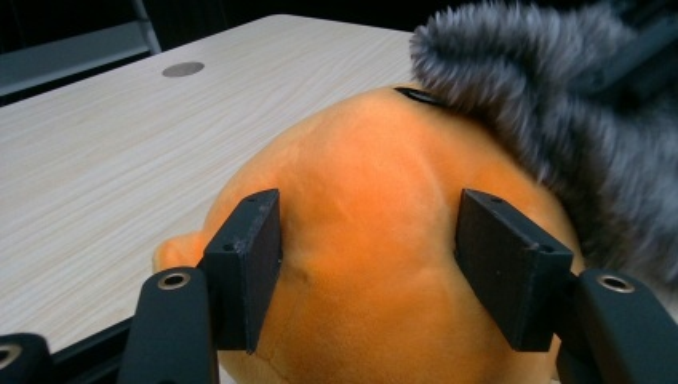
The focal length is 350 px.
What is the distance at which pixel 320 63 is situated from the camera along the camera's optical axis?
1.353 ft

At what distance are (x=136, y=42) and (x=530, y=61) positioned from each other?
2183 millimetres

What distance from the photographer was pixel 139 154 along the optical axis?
281 mm

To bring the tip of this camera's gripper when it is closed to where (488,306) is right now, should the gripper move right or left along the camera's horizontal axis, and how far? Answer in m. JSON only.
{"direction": "right", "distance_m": 0.024}

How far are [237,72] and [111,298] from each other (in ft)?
0.973

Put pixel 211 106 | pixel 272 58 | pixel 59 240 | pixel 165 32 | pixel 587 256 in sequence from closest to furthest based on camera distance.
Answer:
1. pixel 587 256
2. pixel 59 240
3. pixel 211 106
4. pixel 272 58
5. pixel 165 32

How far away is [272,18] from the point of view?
580 mm

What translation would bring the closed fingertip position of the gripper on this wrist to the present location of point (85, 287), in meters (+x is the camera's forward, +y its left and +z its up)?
(0.071, 0.145, -0.043)

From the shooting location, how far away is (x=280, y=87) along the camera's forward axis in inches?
14.39

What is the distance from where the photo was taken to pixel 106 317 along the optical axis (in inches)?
6.69

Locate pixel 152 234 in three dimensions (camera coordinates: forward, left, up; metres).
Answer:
(0.211, 0.114, -0.026)

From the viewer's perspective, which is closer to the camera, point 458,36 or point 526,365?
point 526,365

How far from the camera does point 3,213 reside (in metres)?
0.233

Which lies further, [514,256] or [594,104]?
[594,104]

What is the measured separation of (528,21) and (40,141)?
1.247 ft

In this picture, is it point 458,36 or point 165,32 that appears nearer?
point 458,36

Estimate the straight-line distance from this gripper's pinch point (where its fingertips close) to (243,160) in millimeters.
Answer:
176

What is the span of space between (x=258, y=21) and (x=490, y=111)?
564 millimetres

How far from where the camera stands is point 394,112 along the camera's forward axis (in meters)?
0.100

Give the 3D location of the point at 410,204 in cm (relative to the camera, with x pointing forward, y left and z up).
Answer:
(9.0, -1.8, -0.3)

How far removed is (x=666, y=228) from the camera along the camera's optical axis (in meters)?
0.097

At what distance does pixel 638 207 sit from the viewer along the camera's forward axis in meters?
0.098

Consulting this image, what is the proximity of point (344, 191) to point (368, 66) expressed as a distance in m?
0.340

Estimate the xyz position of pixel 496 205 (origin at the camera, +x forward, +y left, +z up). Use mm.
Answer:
(83, -38, -3)

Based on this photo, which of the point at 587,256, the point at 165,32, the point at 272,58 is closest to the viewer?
the point at 587,256

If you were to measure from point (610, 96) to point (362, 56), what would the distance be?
351mm

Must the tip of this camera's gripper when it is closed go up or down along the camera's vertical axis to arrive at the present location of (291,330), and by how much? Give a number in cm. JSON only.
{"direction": "down", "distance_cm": 2.7}
